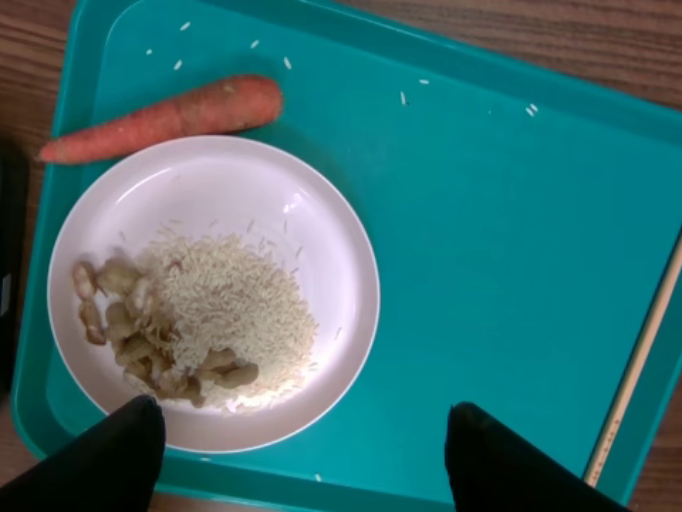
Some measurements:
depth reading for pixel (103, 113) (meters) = 0.246
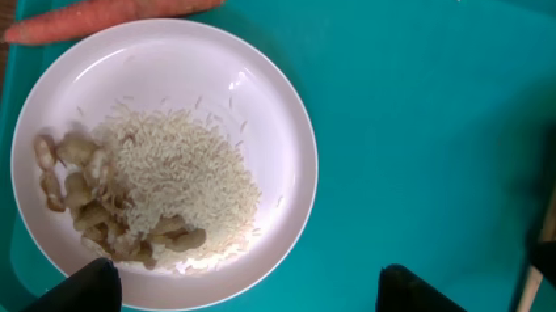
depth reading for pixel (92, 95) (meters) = 0.251
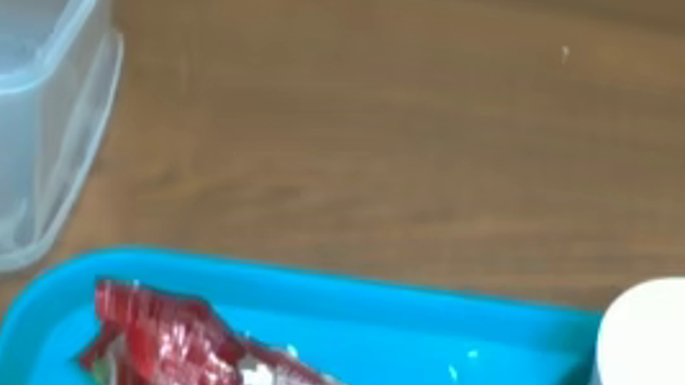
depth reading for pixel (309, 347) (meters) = 0.353
